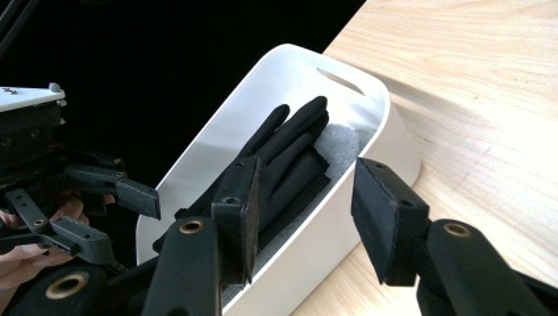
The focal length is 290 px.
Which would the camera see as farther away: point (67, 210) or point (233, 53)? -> point (233, 53)
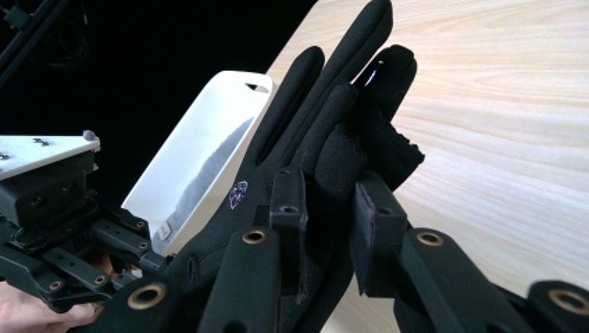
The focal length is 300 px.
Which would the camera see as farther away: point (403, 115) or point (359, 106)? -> point (403, 115)
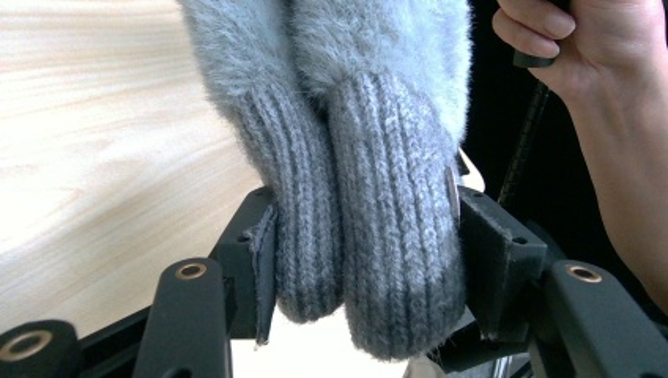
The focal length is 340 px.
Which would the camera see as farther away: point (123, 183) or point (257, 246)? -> point (123, 183)
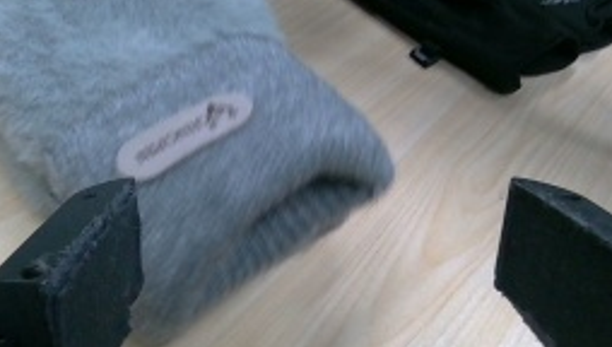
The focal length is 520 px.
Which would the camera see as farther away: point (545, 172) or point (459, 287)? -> point (545, 172)
